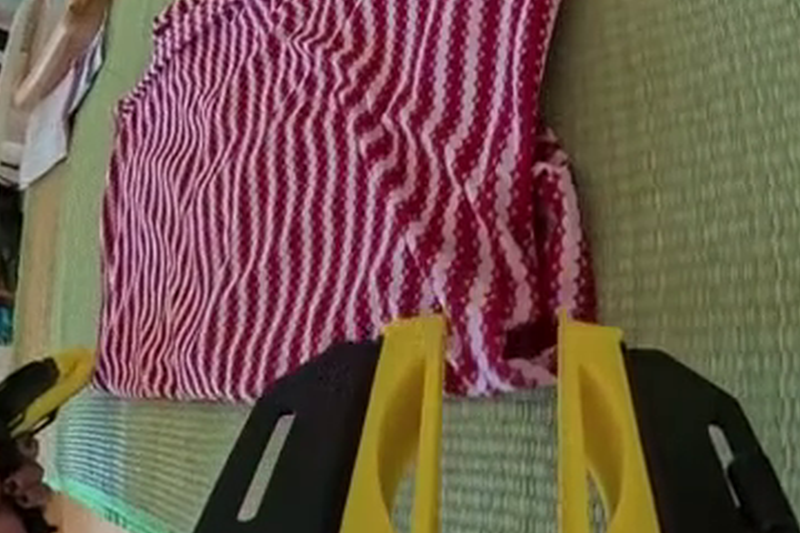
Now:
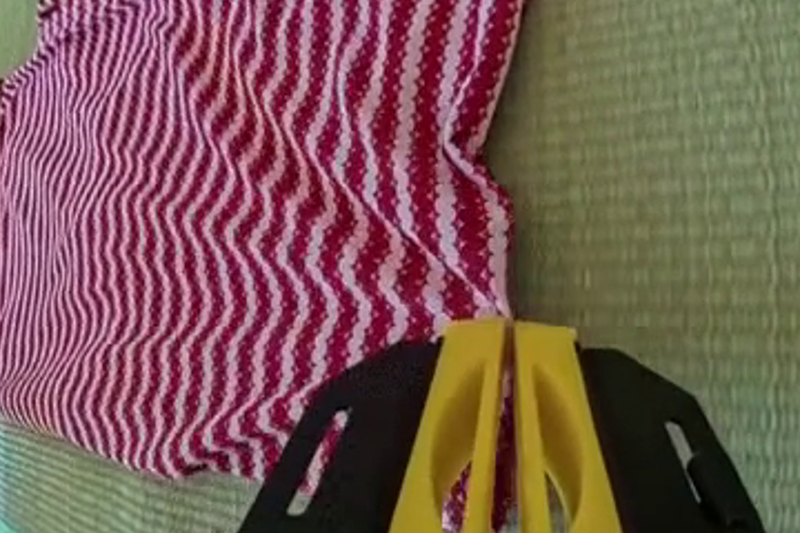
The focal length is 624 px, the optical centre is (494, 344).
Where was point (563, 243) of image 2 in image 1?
[630, 162]
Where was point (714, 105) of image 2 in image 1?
[759, 22]
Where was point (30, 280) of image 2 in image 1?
[152, 267]
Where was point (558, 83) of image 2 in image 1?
[618, 23]
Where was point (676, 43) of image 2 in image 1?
out of view
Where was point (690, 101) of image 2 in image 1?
[737, 21]
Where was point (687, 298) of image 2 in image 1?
[748, 198]
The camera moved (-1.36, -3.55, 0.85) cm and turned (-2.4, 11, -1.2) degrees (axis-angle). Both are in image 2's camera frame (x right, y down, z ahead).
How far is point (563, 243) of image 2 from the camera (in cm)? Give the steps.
Same point in image 1: (630, 162)
Lens distortion: small
Without the rotation = (630, 162) rotated by (2.4, -11, 1.2) degrees = (513, 139)
Parallax in y = 139 − 243 = -104 px
Pixels from centre = 139 − 344 = -205 px
Depth = (focal length × move down − pixels from centre × move ahead) / parallax = (624 × (-3.55) − (-205) × 0.85) / (-104) = (-2215.2 − (-174.25)) / (-104) = -2040.95 / (-104) = 19.6 cm
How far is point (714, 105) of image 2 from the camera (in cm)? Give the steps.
Same point in image 1: (759, 22)
Lens distortion: too large to triangulate
Depth ≈ 16.9 cm
